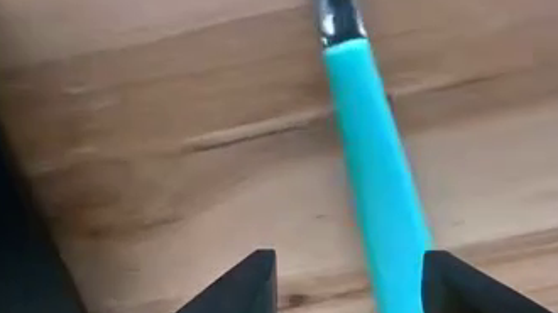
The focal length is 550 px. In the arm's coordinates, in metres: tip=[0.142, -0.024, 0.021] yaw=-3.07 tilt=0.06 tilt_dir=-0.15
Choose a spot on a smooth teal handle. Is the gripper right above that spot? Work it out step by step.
Smooth teal handle: at (391, 219)
Where the gripper would land: (353, 212)
Error right in the picture: about 0.009 m
Error up in the picture: about -0.001 m
Picture right, in the arm's axes = (cos(yaw), sin(yaw)) = (cos(-3.07), sin(-3.07)) = (-0.997, -0.072)
Picture up, in the arm's axes = (-sin(yaw), cos(yaw)) = (0.072, -0.997)
Move = error right * picture right + error up * picture up = 0.009 * (-0.997, -0.072) + (-0.001) * (0.072, -0.997) = (-0.009, 0.000) m
New position = tip + move = (0.142, -0.024) + (-0.009, 0.000) = (0.133, -0.024) m
Length of the move = sqrt((-0.009)^2 + 0.000^2) = 0.009 m
Lined up (within 0.02 m)? 0.009 < 0.02, so yes
